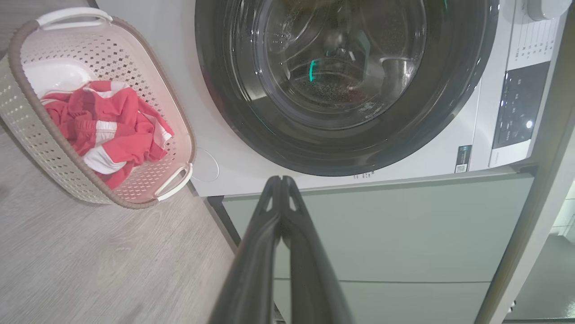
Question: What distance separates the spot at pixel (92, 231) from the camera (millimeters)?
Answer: 424

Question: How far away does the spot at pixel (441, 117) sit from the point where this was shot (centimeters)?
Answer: 39.6

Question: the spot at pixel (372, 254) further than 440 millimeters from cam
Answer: Yes

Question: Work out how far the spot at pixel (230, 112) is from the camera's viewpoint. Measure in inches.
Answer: 18.1

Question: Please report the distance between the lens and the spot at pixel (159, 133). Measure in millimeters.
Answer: 479

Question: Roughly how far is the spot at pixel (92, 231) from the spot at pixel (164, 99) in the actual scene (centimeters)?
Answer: 30.6

